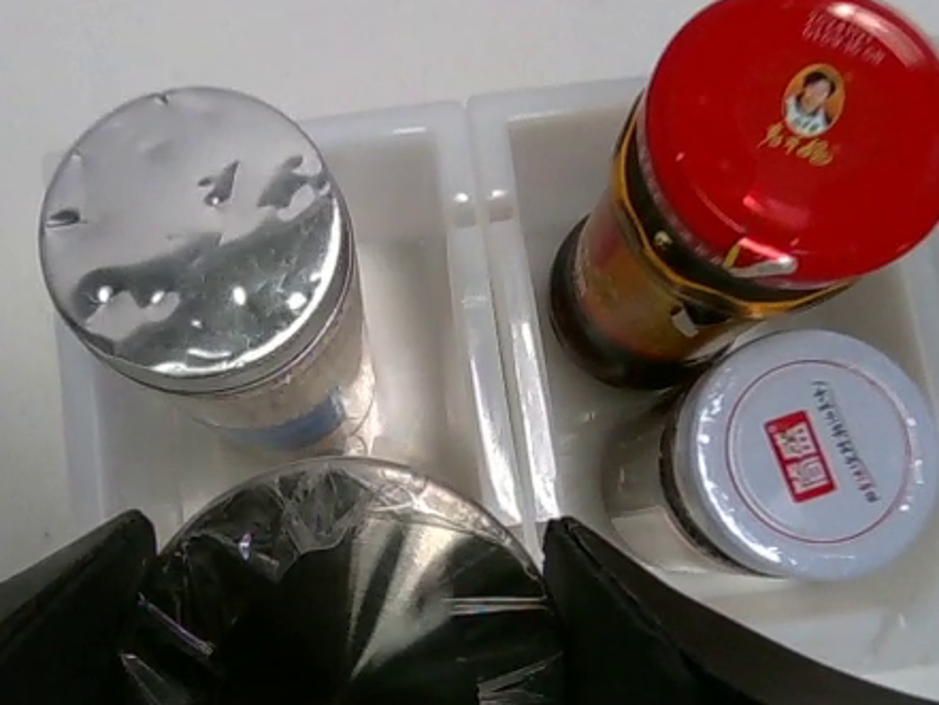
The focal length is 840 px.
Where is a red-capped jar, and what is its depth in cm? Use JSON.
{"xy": [791, 156], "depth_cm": 16.4}
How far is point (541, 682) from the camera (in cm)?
11.7
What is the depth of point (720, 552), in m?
0.21
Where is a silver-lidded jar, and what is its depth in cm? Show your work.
Position in the image: (199, 256)
Opposite edges: (53, 298), (354, 255)
Span in pixels = √((354 - 53)² + (298 - 255)²) = 304 px
Real span ≈ 5.5 cm
Distance from the camera = focal length × real span / span in pixels = 840 × 5.5 / 304 = 15.2 cm
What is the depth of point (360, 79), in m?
0.32
